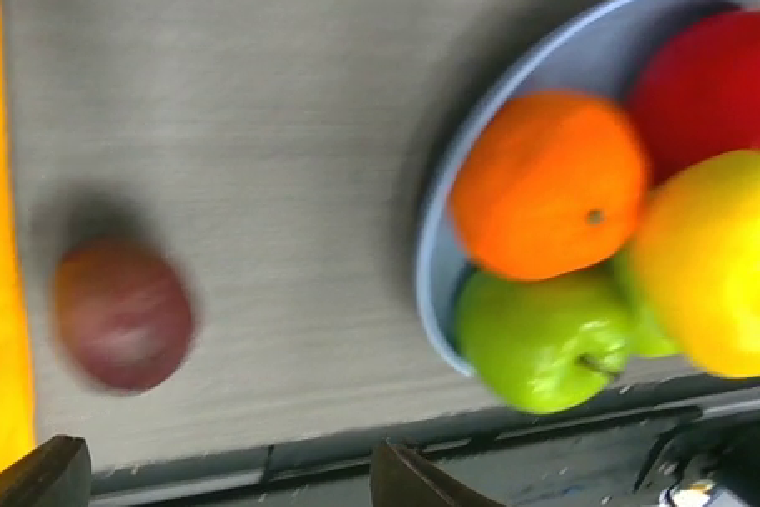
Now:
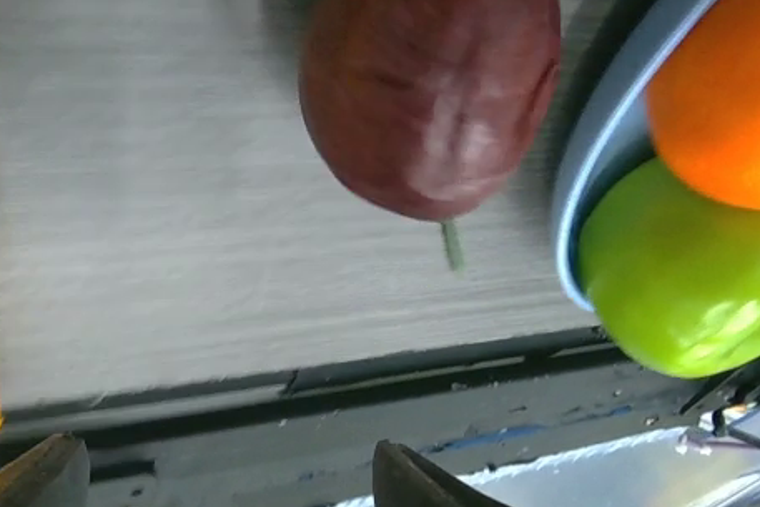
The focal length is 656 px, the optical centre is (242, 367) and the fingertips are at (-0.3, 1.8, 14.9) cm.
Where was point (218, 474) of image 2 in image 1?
out of view
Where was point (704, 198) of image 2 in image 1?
[510, 281]
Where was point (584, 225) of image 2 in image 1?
[453, 315]
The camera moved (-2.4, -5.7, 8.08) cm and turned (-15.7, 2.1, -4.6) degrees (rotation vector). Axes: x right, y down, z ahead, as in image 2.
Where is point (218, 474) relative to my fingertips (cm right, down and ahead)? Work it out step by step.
Same point in image 1: out of view, so can't triangulate
Depth by eye: about 33.6 cm
Right of the camera = (x - centre x) * depth / focal length = (218 - 242) * 33.6 / 656 = -1.2 cm
Down from the camera = (y - centre y) * depth / focal length = (474 - 367) * 33.6 / 656 = 5.5 cm
Offset = (right, down, depth) - fingertips = (-1.2, 5.5, 33.6) - (-0.3, 1.8, 14.9) = (-0.9, 3.7, 18.7) cm
Between the fingers? no
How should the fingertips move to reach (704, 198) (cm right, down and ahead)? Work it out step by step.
Same point in image 1: (510, 281)
Lens distortion: small
With the camera's turn undone = (510, 281) rotated by (15.7, -2.1, 4.6) degrees = (514, 112)
Shift in x = 514 - 704 = -190 px
Pixels from centre = 514 - 242 = 272 px
Depth = (focal length * move right - pixels from centre * move ahead) / shift = (656 * (-2.4) - 272 * 8.08) / (-190) = (-1574.4 - 2197.76) / (-190) = -3772.16 / (-190) = 19.9 cm
Right of the camera: about 14.3 cm
Down from the camera: about -5.2 cm
Offset = (right, down, depth) - fingertips = (14.3, -5.2, 19.9) - (-0.3, 1.8, 14.9) = (14.6, -7.0, 5.0) cm
Between the fingers? no
